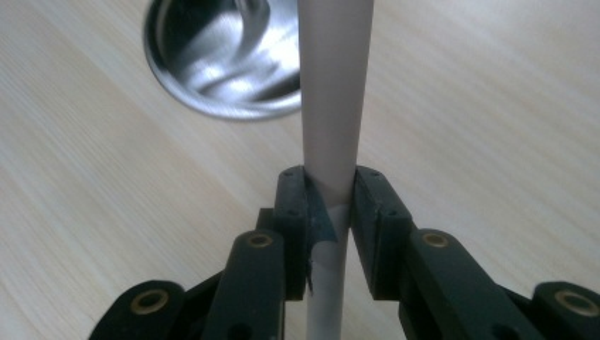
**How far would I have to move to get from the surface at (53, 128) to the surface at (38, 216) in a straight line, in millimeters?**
Straight line: 56 millimeters.

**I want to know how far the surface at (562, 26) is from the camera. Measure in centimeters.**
20.5 centimeters or so.

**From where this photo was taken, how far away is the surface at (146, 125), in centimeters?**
It's 19.5 centimeters away.

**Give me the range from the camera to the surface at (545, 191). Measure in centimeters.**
Depth: 17.6 centimeters.

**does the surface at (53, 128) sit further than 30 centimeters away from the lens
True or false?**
False.

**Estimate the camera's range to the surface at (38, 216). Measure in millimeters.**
I'd estimate 181 millimeters.

